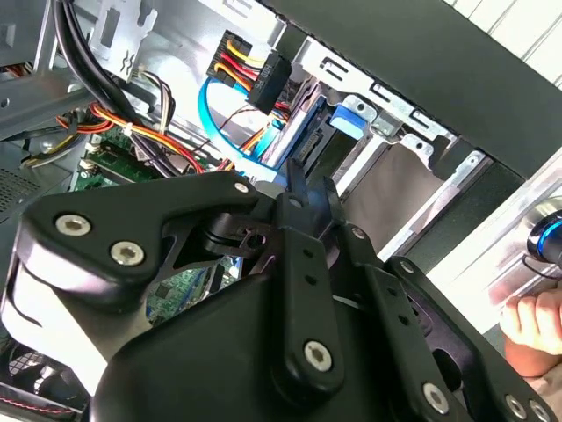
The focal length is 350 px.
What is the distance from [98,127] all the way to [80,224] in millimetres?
266

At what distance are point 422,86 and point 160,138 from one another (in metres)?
0.177

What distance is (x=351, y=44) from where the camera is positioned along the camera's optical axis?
0.138m

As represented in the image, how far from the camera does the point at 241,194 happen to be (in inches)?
4.29

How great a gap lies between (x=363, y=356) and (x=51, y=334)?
0.068 metres

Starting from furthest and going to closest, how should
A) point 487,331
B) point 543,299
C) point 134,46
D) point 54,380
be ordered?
point 487,331 > point 543,299 > point 54,380 > point 134,46

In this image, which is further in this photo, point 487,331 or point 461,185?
point 487,331

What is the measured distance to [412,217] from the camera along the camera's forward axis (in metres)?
0.183

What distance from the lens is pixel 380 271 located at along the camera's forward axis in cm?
10.1

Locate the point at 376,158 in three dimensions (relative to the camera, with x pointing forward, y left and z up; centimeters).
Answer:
(33.2, -9.2, 4.8)

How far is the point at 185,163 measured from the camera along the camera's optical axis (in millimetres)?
323

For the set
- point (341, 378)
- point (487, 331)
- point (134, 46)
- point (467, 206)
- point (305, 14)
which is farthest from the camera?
point (487, 331)

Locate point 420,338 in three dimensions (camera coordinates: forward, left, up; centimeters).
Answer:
(8.2, -3.3, -3.1)

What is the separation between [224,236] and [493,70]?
126 mm

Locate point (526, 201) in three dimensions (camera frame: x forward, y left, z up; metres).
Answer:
(0.354, -0.254, 0.007)

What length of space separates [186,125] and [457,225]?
0.854 ft

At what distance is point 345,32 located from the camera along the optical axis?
0.448 feet

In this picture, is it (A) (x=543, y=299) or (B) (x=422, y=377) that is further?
(A) (x=543, y=299)

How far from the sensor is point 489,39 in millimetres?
134

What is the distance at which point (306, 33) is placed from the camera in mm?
141

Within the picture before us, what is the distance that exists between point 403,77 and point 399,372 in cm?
11.7

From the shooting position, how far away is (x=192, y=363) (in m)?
0.061

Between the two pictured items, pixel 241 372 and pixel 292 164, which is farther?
pixel 292 164
